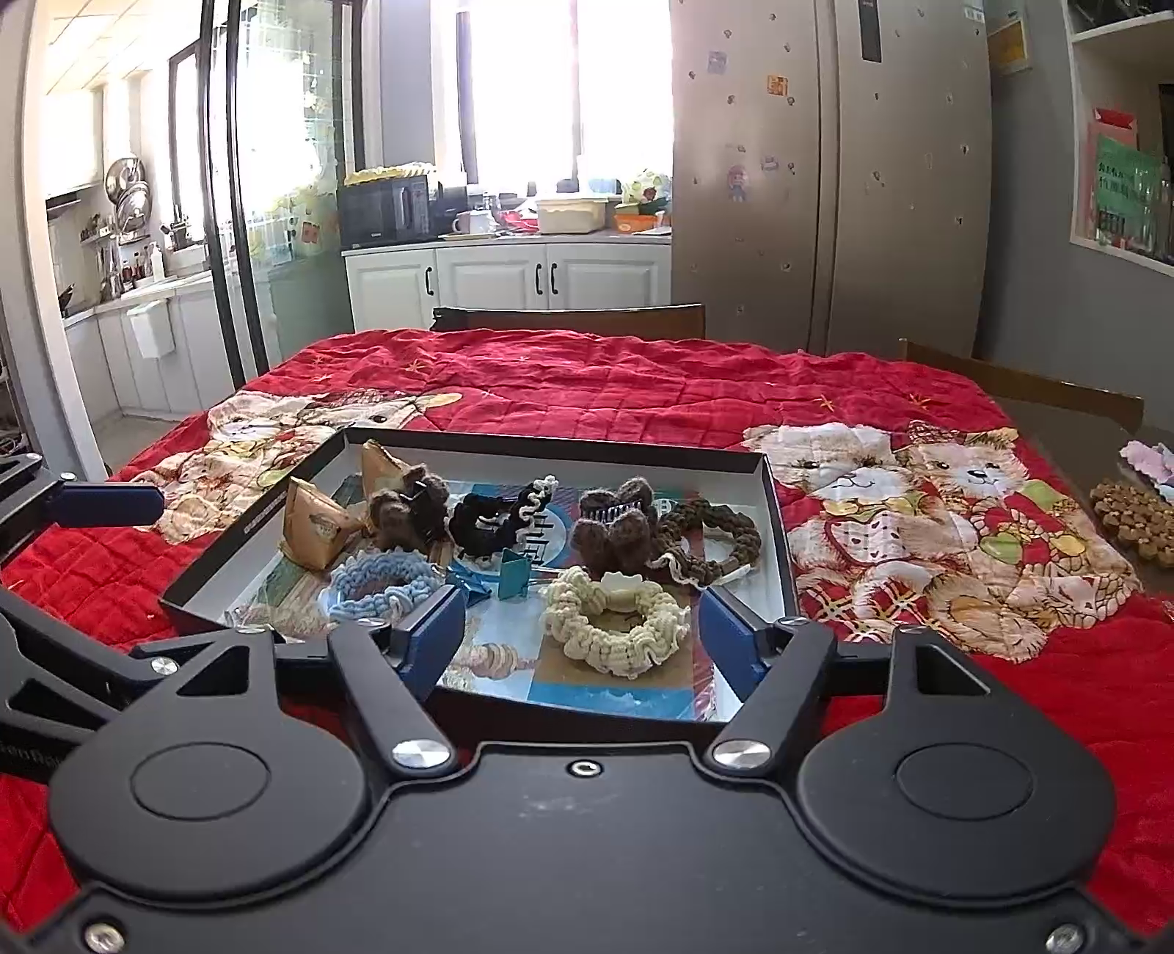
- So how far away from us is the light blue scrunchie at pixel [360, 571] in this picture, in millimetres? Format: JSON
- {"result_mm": 281}
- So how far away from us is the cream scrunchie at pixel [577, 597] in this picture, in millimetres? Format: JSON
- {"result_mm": 253}
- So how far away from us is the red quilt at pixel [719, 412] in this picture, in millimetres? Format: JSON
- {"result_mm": 500}
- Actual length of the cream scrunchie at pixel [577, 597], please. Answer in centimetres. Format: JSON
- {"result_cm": 6.5}
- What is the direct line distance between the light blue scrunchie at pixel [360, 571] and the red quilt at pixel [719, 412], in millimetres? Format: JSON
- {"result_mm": 349}
